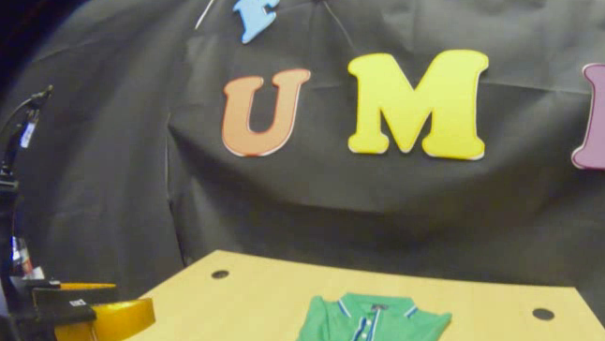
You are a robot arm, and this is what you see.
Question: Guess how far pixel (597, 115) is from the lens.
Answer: Approximately 43 centimeters.

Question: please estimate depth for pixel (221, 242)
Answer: I'd estimate 109 centimeters.

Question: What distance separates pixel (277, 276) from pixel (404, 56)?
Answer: roughly 72 centimeters

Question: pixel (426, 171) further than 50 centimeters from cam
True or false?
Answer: true

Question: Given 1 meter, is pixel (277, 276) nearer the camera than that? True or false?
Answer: true

